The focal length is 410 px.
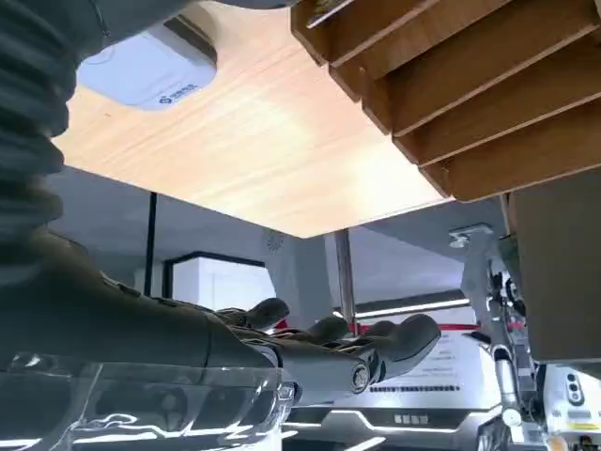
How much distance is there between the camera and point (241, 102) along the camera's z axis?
0.372 meters

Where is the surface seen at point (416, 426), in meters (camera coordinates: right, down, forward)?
(2.655, 4.588, 9.003)

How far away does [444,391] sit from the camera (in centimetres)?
865.6

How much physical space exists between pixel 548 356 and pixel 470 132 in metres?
0.186

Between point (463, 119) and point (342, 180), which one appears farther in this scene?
point (342, 180)

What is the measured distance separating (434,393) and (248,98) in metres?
9.734

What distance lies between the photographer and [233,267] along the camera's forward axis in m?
4.012

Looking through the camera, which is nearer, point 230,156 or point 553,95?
point 553,95

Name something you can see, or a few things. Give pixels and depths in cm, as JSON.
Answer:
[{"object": "sensor", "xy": [147, 66], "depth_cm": 28.3}, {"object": "organizer", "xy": [539, 94], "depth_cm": 18.7}]

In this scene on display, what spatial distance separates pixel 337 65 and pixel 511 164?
0.372ft

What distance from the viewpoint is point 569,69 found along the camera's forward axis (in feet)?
0.587

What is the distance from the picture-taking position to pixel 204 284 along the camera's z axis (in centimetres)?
377.0

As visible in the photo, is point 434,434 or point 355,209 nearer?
point 355,209

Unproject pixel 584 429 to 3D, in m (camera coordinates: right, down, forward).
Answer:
(1.245, 0.898, 1.653)

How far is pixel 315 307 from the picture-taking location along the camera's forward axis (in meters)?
1.574

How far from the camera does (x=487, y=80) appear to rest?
17.9 cm

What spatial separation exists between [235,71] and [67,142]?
0.204 meters

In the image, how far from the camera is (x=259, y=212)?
64.3 cm
